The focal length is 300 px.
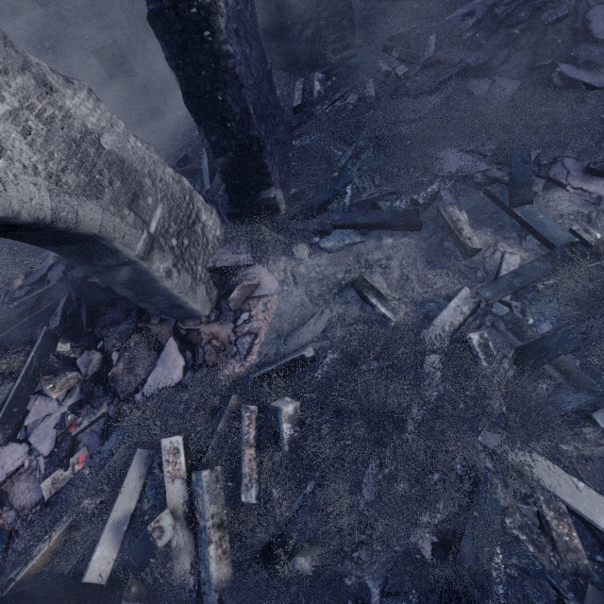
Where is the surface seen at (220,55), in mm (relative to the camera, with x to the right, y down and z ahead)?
(-903, -2729, 3340)

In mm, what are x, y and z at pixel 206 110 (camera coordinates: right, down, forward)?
(-1222, -2437, 3852)

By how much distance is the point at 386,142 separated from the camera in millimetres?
4785

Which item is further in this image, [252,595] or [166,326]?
[166,326]

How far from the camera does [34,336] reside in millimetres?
4832

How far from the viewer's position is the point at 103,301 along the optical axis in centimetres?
446

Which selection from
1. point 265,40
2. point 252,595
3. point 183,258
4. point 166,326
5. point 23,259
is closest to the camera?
point 252,595

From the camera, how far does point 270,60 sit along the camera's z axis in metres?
7.01

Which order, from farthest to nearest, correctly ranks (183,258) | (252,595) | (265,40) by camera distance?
(265,40), (183,258), (252,595)

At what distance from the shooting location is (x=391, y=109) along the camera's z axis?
542cm

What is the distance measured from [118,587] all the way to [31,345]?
12.4ft

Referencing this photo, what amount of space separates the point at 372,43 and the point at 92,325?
8012 millimetres

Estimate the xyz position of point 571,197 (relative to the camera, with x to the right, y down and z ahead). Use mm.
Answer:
(3323, -1286, 3725)

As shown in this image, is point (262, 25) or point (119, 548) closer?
point (119, 548)

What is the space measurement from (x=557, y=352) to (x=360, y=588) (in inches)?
107

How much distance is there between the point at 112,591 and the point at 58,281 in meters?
4.58

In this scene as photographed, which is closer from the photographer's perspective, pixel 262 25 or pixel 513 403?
pixel 513 403

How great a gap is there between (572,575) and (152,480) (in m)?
3.67

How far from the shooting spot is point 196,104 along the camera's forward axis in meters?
3.81

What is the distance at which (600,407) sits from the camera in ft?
8.64

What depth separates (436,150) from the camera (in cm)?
452

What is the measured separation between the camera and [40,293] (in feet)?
16.9

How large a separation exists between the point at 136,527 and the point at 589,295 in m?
5.13
